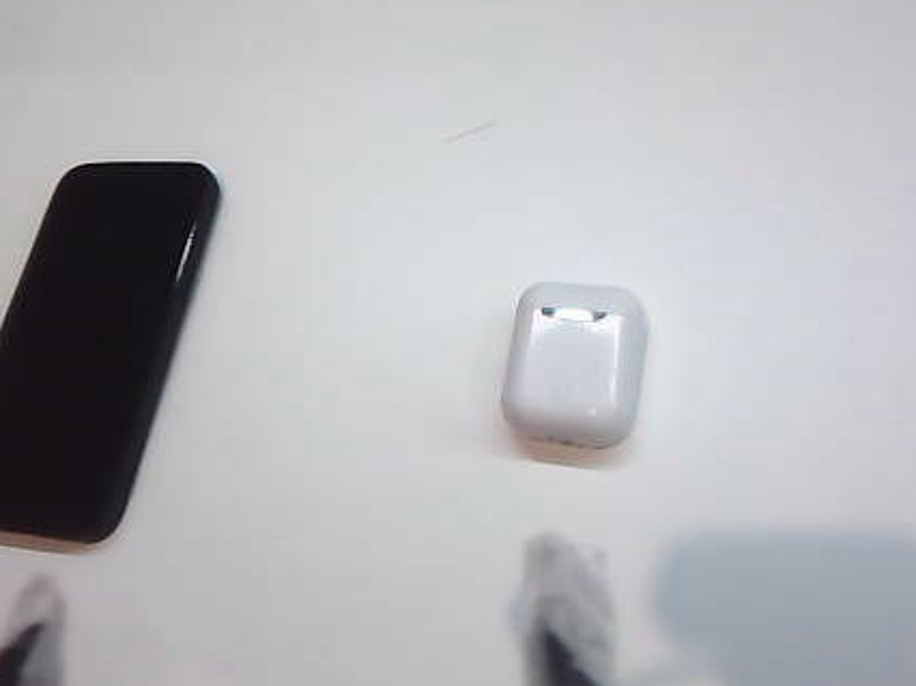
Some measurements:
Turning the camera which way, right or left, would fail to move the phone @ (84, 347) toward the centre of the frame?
right
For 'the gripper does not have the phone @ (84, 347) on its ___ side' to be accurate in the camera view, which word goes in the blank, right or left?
right
